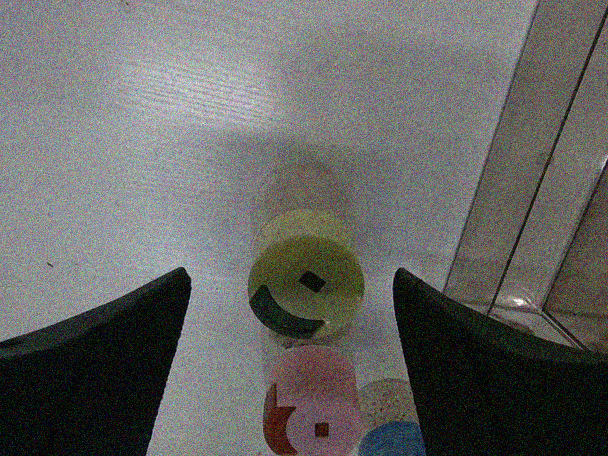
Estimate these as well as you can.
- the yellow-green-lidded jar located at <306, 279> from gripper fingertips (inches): 0.3
